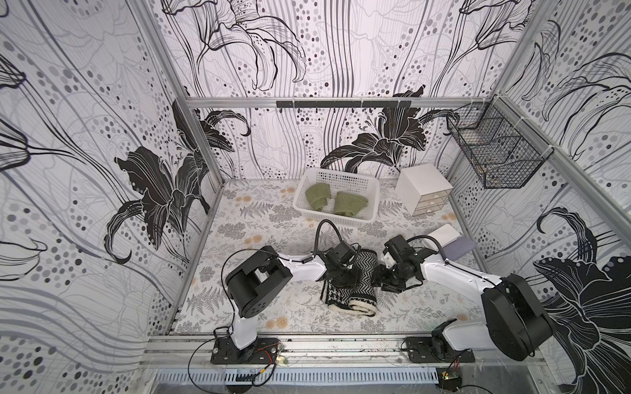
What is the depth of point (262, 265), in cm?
55.2
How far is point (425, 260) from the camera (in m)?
0.624
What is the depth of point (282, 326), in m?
0.801
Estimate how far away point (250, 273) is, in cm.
51.9
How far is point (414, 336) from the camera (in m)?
0.778
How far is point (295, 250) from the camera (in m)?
0.987
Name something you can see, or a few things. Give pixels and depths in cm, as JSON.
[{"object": "white mini drawer cabinet", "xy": [422, 189], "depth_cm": 99.9}, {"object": "white plastic laundry basket", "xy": [355, 197], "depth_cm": 105.3}]
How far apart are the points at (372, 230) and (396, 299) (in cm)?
29.6
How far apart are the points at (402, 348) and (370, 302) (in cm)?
16.4
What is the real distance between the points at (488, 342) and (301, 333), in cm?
53.2
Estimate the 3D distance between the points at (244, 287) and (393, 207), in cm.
81.1
